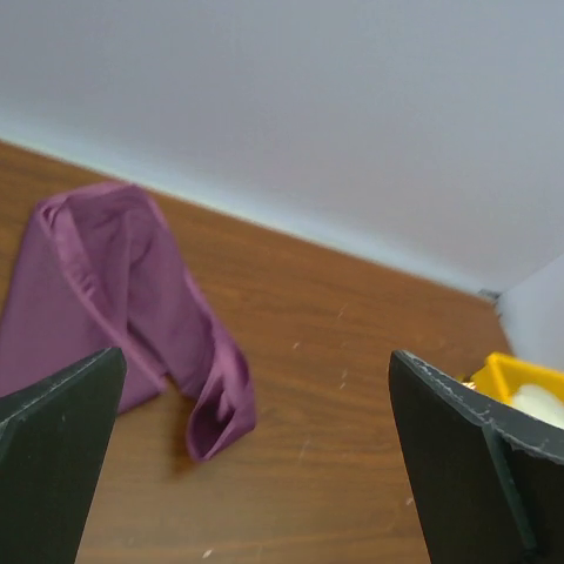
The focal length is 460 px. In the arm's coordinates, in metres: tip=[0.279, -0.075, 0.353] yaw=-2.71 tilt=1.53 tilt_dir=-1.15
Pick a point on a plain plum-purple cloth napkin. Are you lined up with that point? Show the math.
Plain plum-purple cloth napkin: at (101, 279)
Where the gripper would land if it went straight down: (84, 544)
Offset right in the picture ≈ -0.050 m (measured in the arm's xy plane; from this camera angle, the point appears right of the landing spot)
Offset up in the picture ≈ 0.266 m
Picture right, in the arm's axes = (cos(yaw), sin(yaw)) = (cos(-2.71), sin(-2.71)) = (-0.908, -0.418)
Picture up, in the arm's axes = (-sin(yaw), cos(yaw)) = (0.418, -0.908)
Move = offset right × picture right + offset up × picture up = -0.050 × (-0.908, -0.418) + 0.266 × (0.418, -0.908) = (0.157, -0.221) m
Goal = tip + move = (0.279, -0.075) + (0.157, -0.221) = (0.436, -0.296) m
Length of the move = √(0.157² + (-0.221)²) = 0.271 m
Lined up (within 0.02 m)? 0.271 ≥ 0.02, so no
